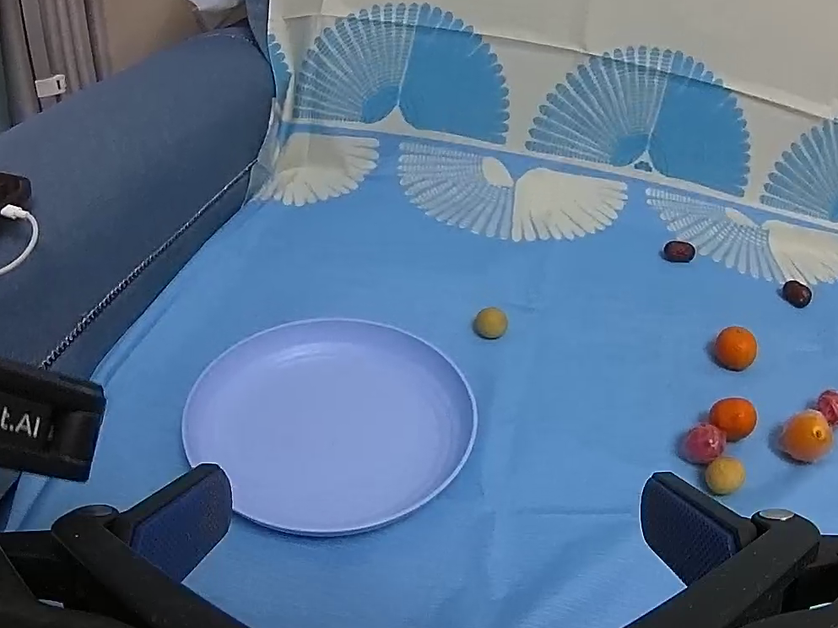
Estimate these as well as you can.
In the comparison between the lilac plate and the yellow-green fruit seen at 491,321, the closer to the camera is the lilac plate.
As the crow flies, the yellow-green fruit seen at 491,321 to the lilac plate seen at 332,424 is 166mm.
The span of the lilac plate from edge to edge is 197mm.
